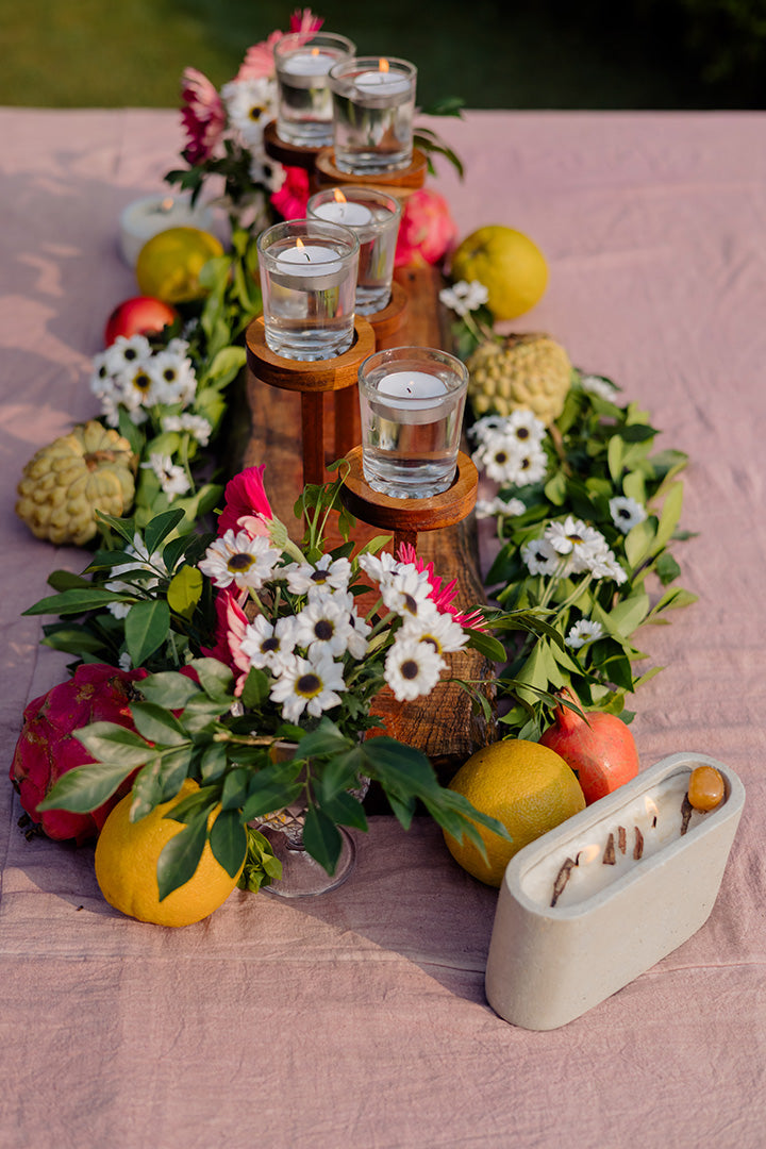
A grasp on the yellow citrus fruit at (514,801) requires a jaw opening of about 7.2 centimeters.
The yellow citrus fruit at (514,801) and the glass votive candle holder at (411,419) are 19.3 centimeters apart.
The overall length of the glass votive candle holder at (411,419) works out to 7.4 centimeters.
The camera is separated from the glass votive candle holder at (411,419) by 78.7 centimeters.
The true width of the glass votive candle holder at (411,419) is 4.9 centimeters.
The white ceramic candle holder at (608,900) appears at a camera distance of 73.7 centimeters.
